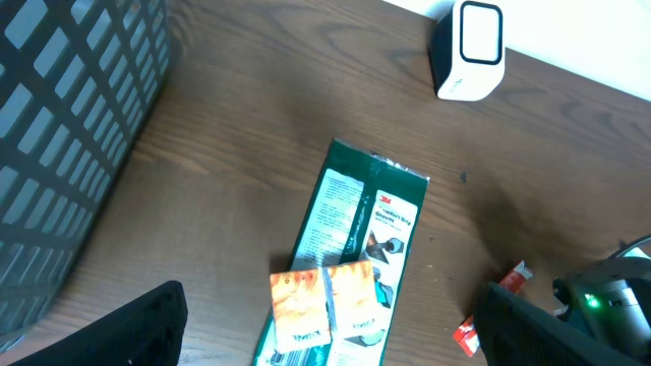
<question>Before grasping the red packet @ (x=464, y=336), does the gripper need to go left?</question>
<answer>no</answer>
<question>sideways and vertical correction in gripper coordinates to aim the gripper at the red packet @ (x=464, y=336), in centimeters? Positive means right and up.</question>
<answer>[16.8, -27.6]</answer>
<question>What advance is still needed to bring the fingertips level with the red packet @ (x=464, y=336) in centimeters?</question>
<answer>21.2</answer>
